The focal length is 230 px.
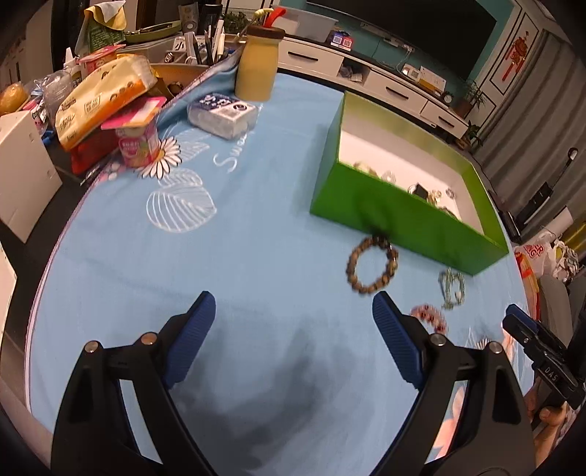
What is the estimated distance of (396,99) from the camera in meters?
1.557

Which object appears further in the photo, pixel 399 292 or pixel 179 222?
pixel 399 292

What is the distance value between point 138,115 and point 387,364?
34.4cm

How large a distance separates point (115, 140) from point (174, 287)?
0.732 feet

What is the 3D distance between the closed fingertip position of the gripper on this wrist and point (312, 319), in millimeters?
62

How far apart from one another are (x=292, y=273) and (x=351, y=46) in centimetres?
189.8

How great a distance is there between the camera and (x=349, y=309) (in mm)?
189

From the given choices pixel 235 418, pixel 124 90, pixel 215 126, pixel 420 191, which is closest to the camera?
pixel 235 418

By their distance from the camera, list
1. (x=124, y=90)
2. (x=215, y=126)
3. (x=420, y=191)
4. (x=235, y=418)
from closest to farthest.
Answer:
(x=235, y=418) → (x=124, y=90) → (x=215, y=126) → (x=420, y=191)

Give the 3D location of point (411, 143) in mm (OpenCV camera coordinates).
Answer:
(205, -154, 330)

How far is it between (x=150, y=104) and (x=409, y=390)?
399 millimetres

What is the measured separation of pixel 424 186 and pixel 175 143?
0.387m

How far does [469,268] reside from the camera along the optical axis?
24.5 centimetres

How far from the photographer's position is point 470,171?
1.027 ft

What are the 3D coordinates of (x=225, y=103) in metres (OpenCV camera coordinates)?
(-0.092, -0.176, 0.263)

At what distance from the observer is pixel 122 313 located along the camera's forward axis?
0.134 meters

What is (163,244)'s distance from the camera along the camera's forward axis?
0.176m

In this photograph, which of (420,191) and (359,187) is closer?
(359,187)

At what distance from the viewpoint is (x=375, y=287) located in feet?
0.664

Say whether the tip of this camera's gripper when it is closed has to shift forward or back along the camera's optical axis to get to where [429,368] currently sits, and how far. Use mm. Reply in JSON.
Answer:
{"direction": "back", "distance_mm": 73}

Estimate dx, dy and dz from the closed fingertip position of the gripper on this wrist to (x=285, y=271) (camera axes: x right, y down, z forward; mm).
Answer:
(-6, 0, 64)

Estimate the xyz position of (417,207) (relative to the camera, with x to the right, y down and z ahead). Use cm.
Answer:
(11.9, -2.4, 19.0)

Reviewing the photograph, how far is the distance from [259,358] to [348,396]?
0.082m

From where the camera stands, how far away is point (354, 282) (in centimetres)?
20.1

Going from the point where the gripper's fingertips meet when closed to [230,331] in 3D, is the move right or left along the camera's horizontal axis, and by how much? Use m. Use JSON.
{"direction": "left", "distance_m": 0.047}

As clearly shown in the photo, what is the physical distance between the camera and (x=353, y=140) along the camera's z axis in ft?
1.126

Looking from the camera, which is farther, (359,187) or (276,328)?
(359,187)
